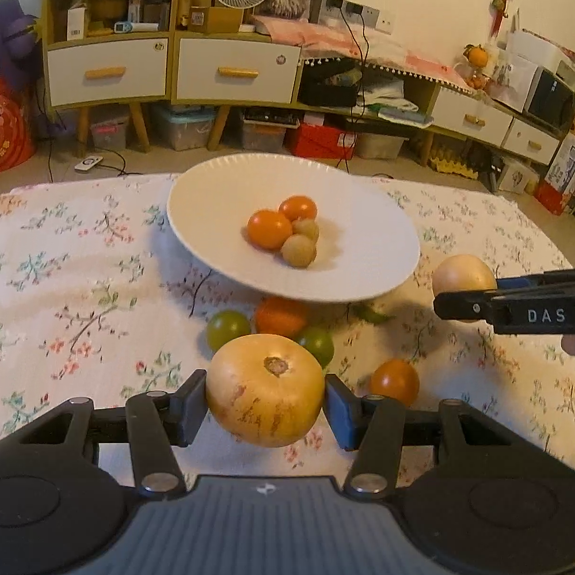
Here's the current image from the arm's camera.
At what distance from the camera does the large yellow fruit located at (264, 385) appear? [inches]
It's about 5.0 inches away.

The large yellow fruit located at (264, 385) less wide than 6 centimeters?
Yep

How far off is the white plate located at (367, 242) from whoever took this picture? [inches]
11.8 inches or so.

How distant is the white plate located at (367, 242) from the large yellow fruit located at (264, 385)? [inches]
Somewhere around 8.3 inches.

